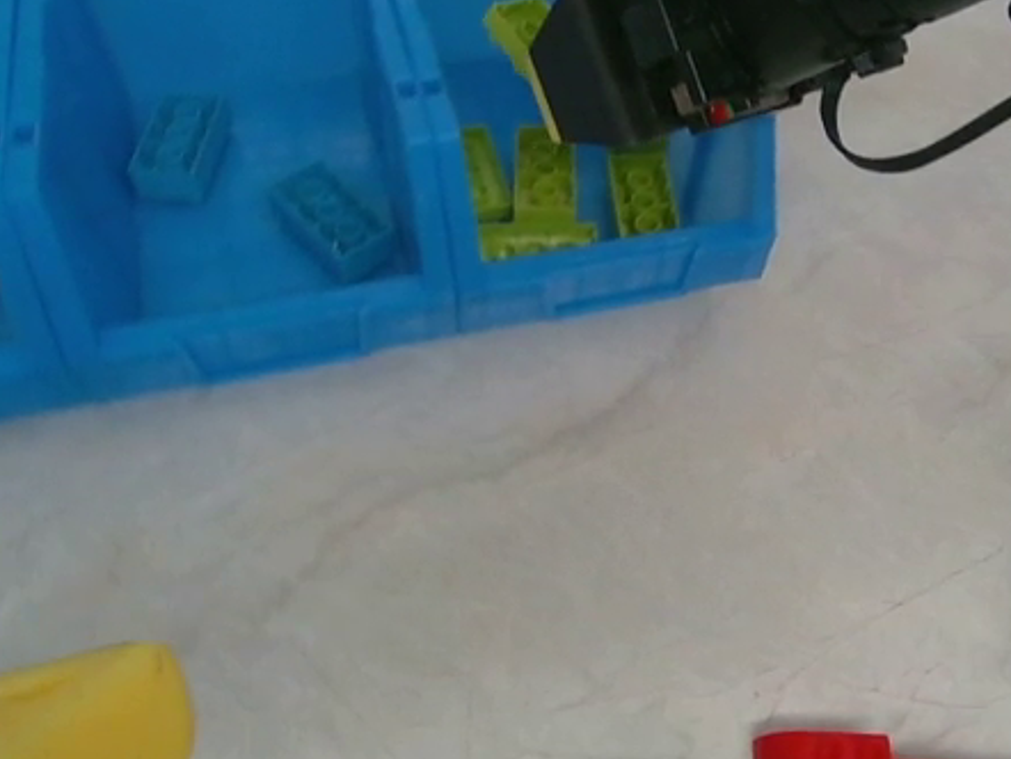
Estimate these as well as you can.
Project the centers of the green brick at (x=646, y=204) and the small blue brick at (x=351, y=238) onto the image's horizontal axis. Which end of the resulting interval, left or right, comes from the green brick at (x=646, y=204)?
[A] left [B] right
[B] right

If the frame were rotated by one half-turn, where would the small blue brick at (x=351, y=238) sit relative to the green brick at (x=646, y=204), left or right?
[A] right [B] left
[A] right

